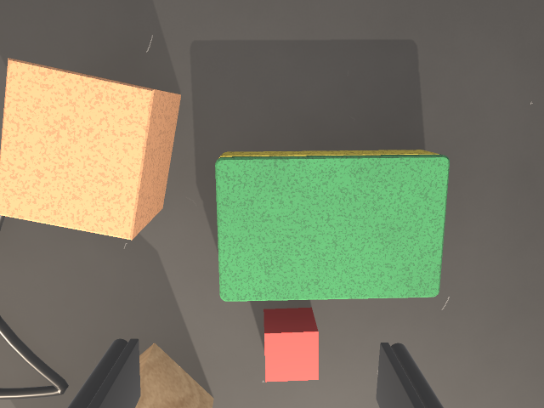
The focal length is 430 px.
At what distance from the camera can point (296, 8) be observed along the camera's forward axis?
220 millimetres

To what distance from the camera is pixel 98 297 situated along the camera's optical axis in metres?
0.250

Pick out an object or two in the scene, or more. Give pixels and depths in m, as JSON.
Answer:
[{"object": "box", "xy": [84, 150], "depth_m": 0.171}, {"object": "cube", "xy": [291, 344], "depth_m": 0.228}, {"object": "sponge", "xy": [331, 224], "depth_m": 0.212}]

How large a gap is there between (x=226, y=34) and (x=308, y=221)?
105 mm

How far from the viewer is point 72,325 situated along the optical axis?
253 mm

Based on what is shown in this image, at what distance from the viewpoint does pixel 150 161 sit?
0.612ft

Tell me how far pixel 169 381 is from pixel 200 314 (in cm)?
4.0

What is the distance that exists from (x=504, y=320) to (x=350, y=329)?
0.307 ft

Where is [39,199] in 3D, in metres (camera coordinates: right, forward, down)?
(-0.094, 0.175, -0.002)

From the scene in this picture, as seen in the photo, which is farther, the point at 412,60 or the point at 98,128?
the point at 412,60

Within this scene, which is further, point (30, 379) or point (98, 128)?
point (30, 379)

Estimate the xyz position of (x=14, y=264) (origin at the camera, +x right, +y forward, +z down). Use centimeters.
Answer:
(-14.5, 24.4, 3.4)

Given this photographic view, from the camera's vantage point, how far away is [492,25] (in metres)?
0.225

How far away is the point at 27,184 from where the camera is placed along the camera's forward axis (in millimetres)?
174

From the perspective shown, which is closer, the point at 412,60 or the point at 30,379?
the point at 412,60

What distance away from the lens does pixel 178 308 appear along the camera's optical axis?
0.253 meters

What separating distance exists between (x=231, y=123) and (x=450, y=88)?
0.118 m

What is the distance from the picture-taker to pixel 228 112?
230 mm
